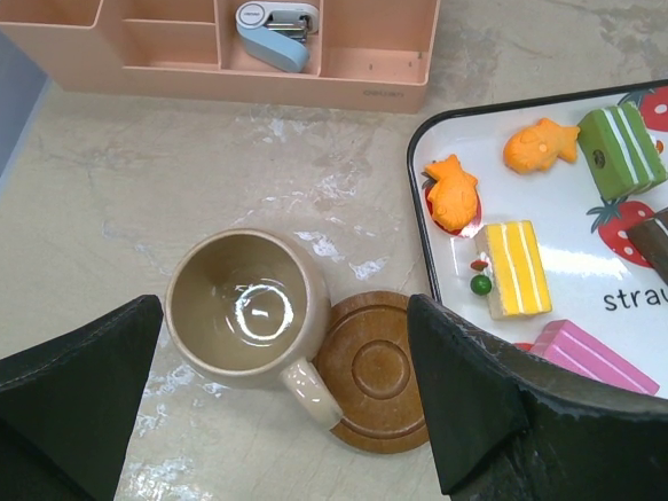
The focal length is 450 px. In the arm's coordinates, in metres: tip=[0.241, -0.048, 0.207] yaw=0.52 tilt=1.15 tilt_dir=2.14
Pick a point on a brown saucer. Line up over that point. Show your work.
Brown saucer: at (363, 358)
Where the gripper would land: (307, 333)
Error right in the image: about 0.033 m
Error up in the image: about -0.010 m
Image right, in the arm's axes = (cos(yaw), sin(yaw)) = (cos(0.52), sin(0.52)) = (0.868, 0.497)
Image up, in the arm's axes = (-sin(yaw), cos(yaw)) = (-0.497, 0.868)
Move = error right * image right + error up * image up = 0.033 * (0.868, 0.497) + (-0.010) * (-0.497, 0.868) = (0.034, 0.008) m
New position = tip + move = (0.241, -0.048) + (0.034, 0.008) = (0.275, -0.040) m
Length of the move = sqrt(0.034^2 + 0.008^2) = 0.035 m
Lined up already (within 0.02 m)? 0.035 >= 0.02, so no
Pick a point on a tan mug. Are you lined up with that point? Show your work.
Tan mug: at (249, 308)
Where the gripper would land: (307, 333)
Error right in the image: about -0.049 m
Error up in the image: about 0.025 m
Image right, in the arm's axes = (cos(yaw), sin(yaw)) = (cos(0.52), sin(0.52)) = (0.868, 0.497)
Image up, in the arm's axes = (-sin(yaw), cos(yaw)) = (-0.497, 0.868)
Move = error right * image right + error up * image up = -0.049 * (0.868, 0.497) + 0.025 * (-0.497, 0.868) = (-0.055, -0.003) m
New position = tip + move = (0.241, -0.048) + (-0.055, -0.003) = (0.186, -0.051) m
Length of the move = sqrt((-0.055)^2 + (-0.003)^2) = 0.055 m
Lined up (within 0.02 m)? 0.055 >= 0.02, so no
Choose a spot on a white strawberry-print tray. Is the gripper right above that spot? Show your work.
White strawberry-print tray: at (605, 289)
Where the gripper would land: (307, 333)
Error right in the image: about 0.210 m
Error up in the image: about 0.037 m
Image right, in the arm's axes = (cos(yaw), sin(yaw)) = (cos(0.52), sin(0.52)) = (0.868, 0.497)
Image up, in the arm's axes = (-sin(yaw), cos(yaw)) = (-0.497, 0.868)
Move = error right * image right + error up * image up = 0.210 * (0.868, 0.497) + 0.037 * (-0.497, 0.868) = (0.164, 0.136) m
New position = tip + move = (0.241, -0.048) + (0.164, 0.136) = (0.405, 0.088) m
Length of the move = sqrt(0.164^2 + 0.136^2) = 0.213 m
Lined up (within 0.02 m)? 0.213 >= 0.02, so no
